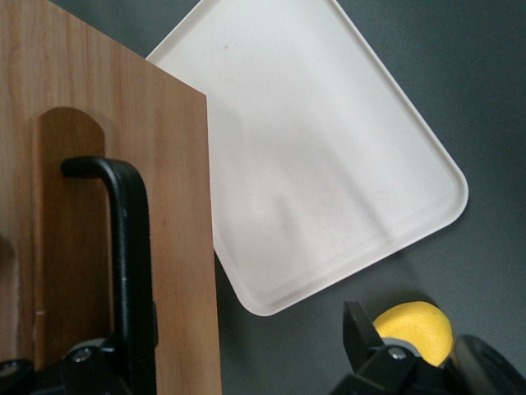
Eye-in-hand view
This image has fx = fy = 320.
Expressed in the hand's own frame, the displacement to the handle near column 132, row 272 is 37 millimeters left, 33 millimeters up and 42 millimeters back.
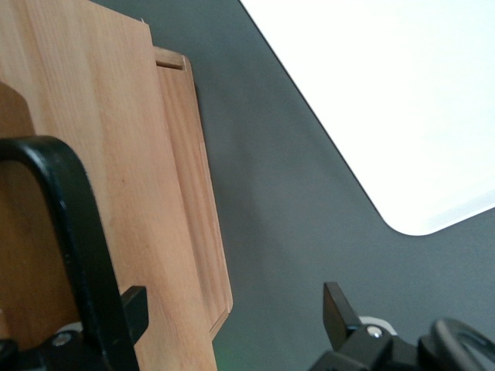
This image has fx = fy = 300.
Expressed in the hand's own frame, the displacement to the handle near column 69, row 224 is 43 millimeters left, 50 millimeters up and 63 millimeters back.
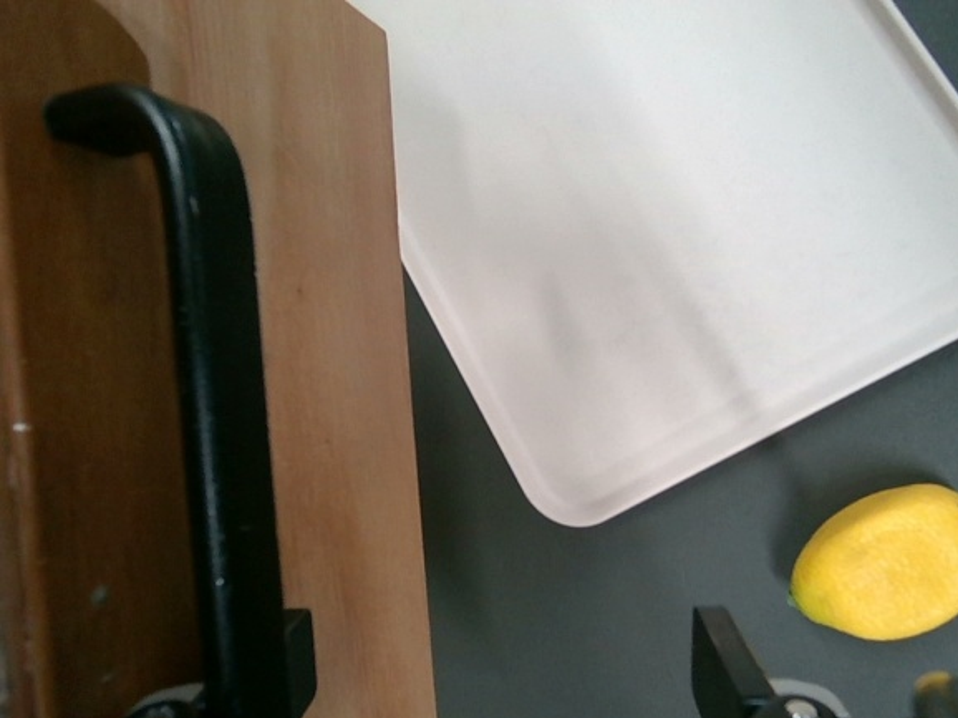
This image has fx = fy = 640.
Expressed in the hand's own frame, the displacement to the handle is 42 millimeters left, 62 millimeters up and 48 millimeters back.
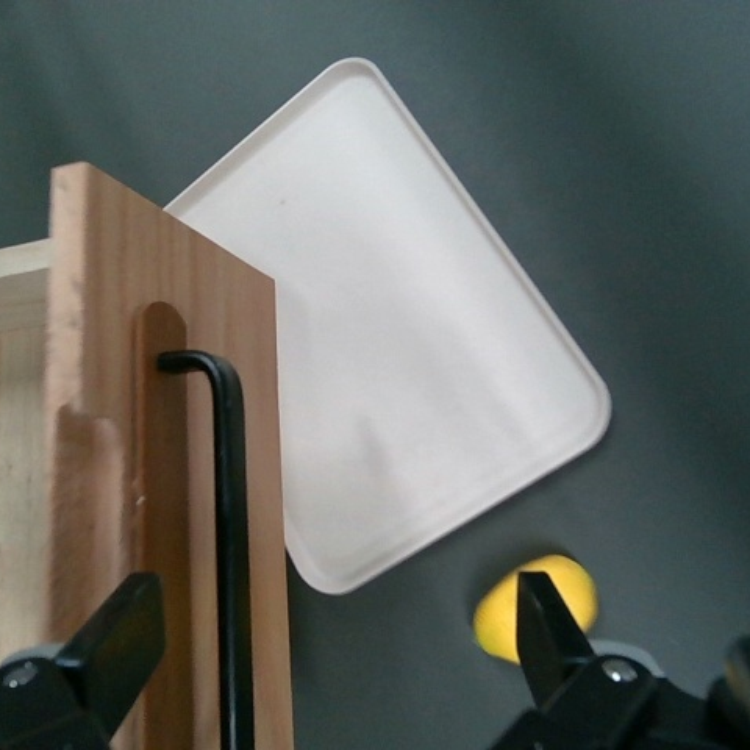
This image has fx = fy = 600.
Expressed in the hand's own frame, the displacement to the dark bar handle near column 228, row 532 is 31 millimeters left, 7 millimeters up and 17 millimeters forward.
